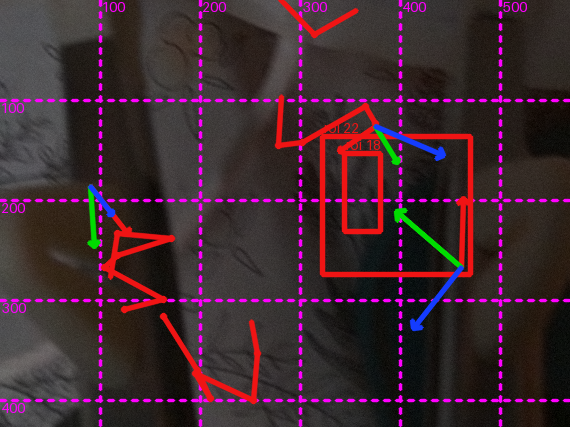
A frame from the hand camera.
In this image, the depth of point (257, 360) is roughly 17.5 cm.
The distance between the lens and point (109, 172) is 8.5 cm.
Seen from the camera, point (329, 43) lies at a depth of 15.5 cm.
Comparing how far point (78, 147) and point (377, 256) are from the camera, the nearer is point (78, 147).
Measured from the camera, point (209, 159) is 16.4 cm away.
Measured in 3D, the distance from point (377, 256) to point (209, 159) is 4.4 cm.
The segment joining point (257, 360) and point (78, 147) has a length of 9.9 cm.
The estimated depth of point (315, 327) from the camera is 17.7 cm.
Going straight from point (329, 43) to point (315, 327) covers 6.6 cm.
